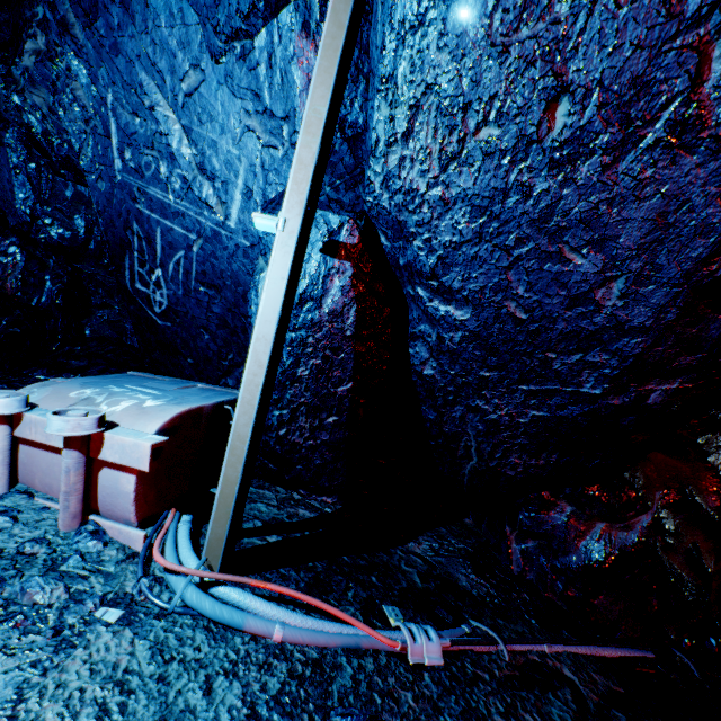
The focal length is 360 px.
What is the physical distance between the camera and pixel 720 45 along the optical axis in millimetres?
973

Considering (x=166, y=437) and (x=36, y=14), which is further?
(x=36, y=14)

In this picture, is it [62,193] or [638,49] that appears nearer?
[638,49]

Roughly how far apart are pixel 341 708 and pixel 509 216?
2.11m

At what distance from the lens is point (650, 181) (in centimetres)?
123

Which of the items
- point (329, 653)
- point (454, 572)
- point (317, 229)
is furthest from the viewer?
point (454, 572)

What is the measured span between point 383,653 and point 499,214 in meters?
2.14

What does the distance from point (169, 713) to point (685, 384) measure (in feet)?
7.99

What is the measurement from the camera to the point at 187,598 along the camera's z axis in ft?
5.62

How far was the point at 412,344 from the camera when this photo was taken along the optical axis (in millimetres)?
2416

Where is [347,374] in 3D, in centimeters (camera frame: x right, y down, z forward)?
(-10, 11, 273)

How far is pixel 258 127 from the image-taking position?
8.36 feet

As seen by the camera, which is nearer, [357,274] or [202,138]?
[357,274]

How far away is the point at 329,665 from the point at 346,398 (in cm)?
160

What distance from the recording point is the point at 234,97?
2492 millimetres

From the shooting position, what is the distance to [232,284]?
3.29 metres

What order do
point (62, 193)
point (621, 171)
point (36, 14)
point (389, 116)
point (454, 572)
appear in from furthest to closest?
point (62, 193) → point (36, 14) → point (454, 572) → point (389, 116) → point (621, 171)

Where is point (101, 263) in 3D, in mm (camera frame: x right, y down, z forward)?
(-3454, -1302, 4816)

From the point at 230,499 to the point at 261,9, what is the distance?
9.11 feet

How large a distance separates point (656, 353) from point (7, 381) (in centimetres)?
504

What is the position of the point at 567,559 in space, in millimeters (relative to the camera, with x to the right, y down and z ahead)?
(1431, 1377, 2496)

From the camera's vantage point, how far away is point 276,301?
1827mm

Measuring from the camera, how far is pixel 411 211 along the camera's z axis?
5.69 feet
